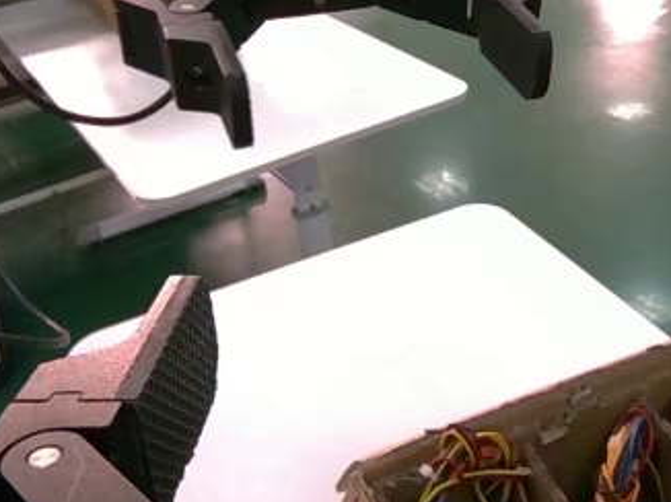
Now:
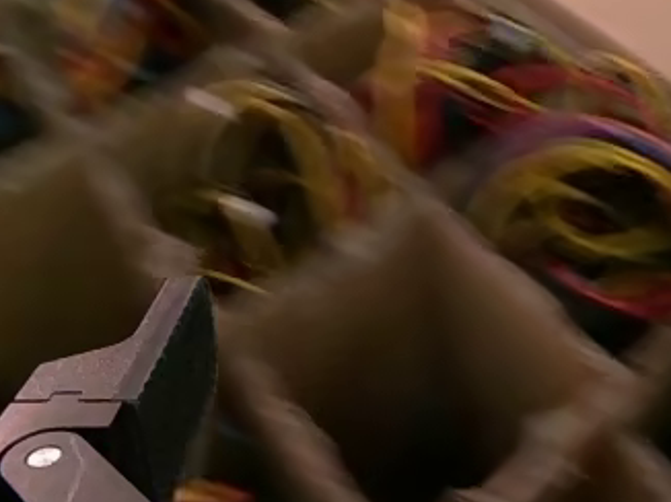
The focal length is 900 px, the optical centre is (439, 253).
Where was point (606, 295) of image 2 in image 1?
out of view
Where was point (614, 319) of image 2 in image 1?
out of view
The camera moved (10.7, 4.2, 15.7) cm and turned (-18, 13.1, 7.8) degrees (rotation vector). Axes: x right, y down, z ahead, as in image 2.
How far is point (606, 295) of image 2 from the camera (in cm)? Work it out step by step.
In image 1: out of view, so can't triangulate
Depth: about 28.4 cm
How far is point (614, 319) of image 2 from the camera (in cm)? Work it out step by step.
In image 1: out of view, so can't triangulate
Depth: about 28.3 cm
